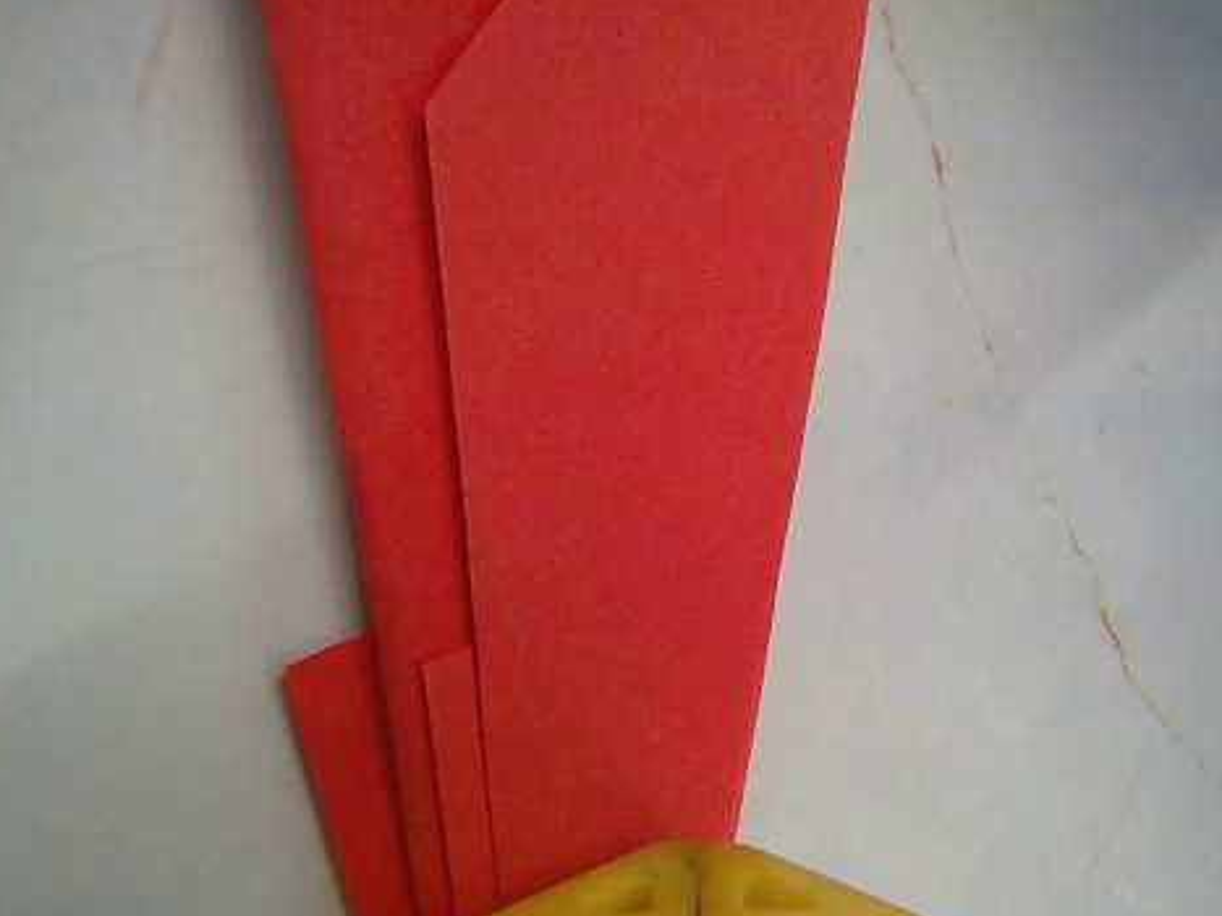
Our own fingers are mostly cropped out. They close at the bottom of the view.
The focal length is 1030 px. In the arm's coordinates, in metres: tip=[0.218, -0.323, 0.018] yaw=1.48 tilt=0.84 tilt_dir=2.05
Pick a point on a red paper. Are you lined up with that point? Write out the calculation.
Red paper: at (642, 124)
Spot straight below the gripper: (667, 886)
Gap right in the picture: about -0.006 m
Gap up in the picture: about 0.068 m
Picture right, in the arm's axes = (cos(yaw), sin(yaw)) = (cos(1.48), sin(1.48)) = (0.091, 0.996)
Picture up, in the arm's axes = (-sin(yaw), cos(yaw)) = (-0.996, 0.091)
Move = gap right * picture right + gap up * picture up = -0.006 * (0.091, 0.996) + 0.068 * (-0.996, 0.091) = (-0.068, 0.000) m
Goal = tip + move = (0.218, -0.323) + (-0.068, 0.000) = (0.150, -0.323) m
Distance to move = sqrt((-0.068)^2 + 0.000^2) = 0.068 m
Lined up (within 0.02 m)? 0.068 >= 0.02, so no
